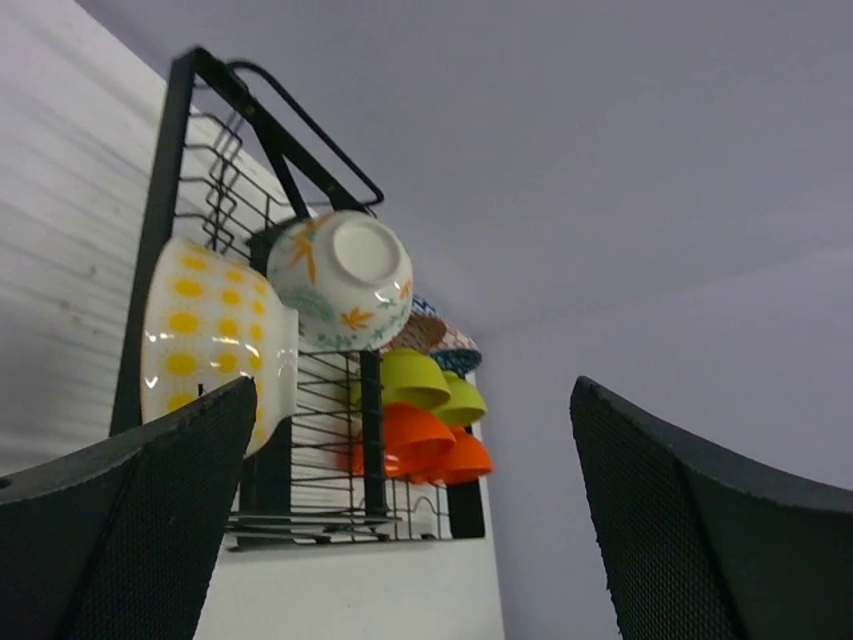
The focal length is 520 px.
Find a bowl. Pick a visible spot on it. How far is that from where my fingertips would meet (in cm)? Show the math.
Where the fingertips would meet: at (406, 410), depth ≈ 14.8 cm
Bowl: at (339, 267), depth ≈ 36.4 cm
Forward = object depth − fingertip depth = 36.4 − 14.8 = 21.6 cm
Right of the fingertips ≈ -5.9 cm
Down from the fingertips ≈ -6.4 cm
Straight-line distance = √(forward² + right² + down²) = √(21.6² + (-5.9)² + (-6.4)²) = 23.3 cm
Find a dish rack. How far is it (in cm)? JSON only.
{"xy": [211, 199], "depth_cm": 47.1}
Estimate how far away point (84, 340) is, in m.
0.326
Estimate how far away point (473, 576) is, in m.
0.805
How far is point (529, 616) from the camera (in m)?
0.903
